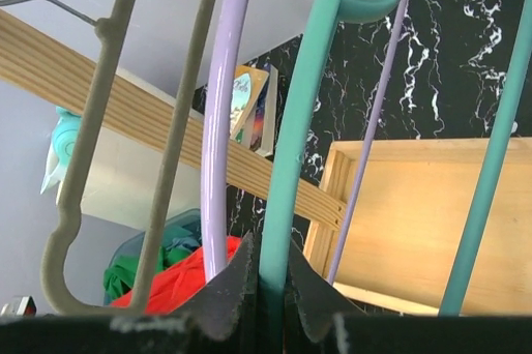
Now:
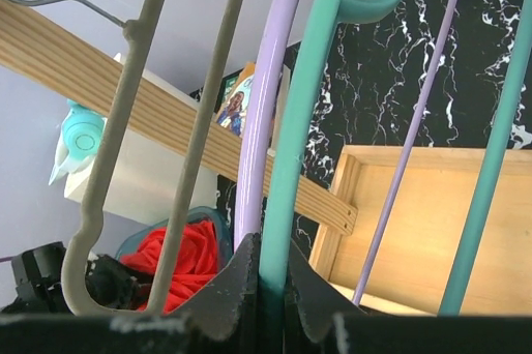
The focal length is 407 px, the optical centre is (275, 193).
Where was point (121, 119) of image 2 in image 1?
[96, 116]
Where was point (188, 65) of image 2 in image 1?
[177, 70]
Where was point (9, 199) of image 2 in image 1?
[1, 209]
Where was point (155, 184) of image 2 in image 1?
[147, 189]
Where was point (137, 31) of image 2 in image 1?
[108, 29]
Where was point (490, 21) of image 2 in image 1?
[471, 13]
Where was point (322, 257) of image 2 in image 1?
[314, 253]
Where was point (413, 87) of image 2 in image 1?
[399, 81]
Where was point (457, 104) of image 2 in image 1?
[443, 96]
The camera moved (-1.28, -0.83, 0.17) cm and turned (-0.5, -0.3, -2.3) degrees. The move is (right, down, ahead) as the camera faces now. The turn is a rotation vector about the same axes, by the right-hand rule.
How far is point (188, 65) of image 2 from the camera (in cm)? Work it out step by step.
Match in image 1: (177, 70)
Lens distortion: small
With the camera's turn undone = (177, 70) rotated by (0.5, 0.3, 2.3) degrees = (184, 62)
Disparity in x = 184 - 188 = -4 px, too small to triangulate
Depth ≈ 101.8 cm
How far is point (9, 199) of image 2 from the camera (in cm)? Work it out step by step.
Match in image 1: (1, 209)
Lens distortion: small
With the camera's turn undone = (1, 209) rotated by (0.5, 0.3, 2.3) degrees = (4, 194)
Disparity in x = 4 - 9 = -5 px, too small to triangulate
Depth ≈ 82.2 cm
